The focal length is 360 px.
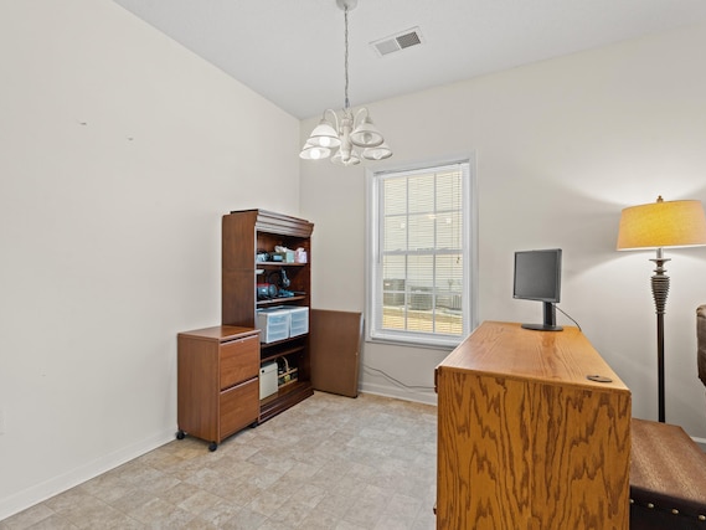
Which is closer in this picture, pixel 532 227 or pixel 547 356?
pixel 547 356

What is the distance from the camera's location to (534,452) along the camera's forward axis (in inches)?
47.6

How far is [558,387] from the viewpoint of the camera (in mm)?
1174

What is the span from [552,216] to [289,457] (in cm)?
269

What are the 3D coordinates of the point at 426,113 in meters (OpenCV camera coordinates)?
(0.69, -1.44, 3.40)

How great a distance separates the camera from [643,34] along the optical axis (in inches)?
104

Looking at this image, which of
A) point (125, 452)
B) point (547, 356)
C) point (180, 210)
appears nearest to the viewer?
point (547, 356)

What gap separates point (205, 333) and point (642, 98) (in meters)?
3.68

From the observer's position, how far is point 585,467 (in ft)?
3.77

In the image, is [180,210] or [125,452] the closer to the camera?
[125,452]

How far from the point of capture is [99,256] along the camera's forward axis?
2.18m

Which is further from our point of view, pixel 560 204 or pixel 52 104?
pixel 560 204

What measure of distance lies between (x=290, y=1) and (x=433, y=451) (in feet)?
10.2

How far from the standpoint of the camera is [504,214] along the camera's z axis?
308 cm

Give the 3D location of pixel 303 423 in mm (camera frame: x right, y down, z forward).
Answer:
(-403, 1283, 2859)

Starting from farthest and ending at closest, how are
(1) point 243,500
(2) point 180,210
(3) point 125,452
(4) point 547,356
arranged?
(2) point 180,210 → (3) point 125,452 → (1) point 243,500 → (4) point 547,356

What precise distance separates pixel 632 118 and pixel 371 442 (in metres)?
3.07

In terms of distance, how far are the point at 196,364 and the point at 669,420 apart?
340 cm

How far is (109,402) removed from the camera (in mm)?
2228

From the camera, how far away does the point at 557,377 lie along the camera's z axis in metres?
1.21

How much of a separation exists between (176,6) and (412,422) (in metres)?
3.46

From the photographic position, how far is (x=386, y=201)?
3673 mm

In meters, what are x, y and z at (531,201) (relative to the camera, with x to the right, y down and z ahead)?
(1.48, -0.52, 2.99)
